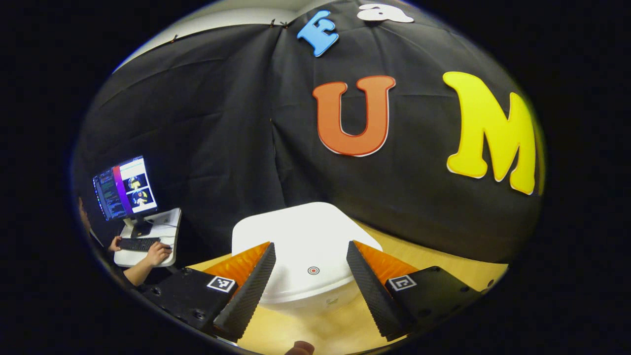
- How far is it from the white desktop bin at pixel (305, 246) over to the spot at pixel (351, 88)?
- Looks like 49.4 centimeters.
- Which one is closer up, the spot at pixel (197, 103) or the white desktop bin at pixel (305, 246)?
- That's the white desktop bin at pixel (305, 246).
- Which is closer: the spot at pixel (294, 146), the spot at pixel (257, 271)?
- Looks like the spot at pixel (257, 271).
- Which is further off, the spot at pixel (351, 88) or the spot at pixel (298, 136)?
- It would be the spot at pixel (298, 136).
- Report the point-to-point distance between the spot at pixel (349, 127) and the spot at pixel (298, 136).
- I'd say 23.5 centimeters.
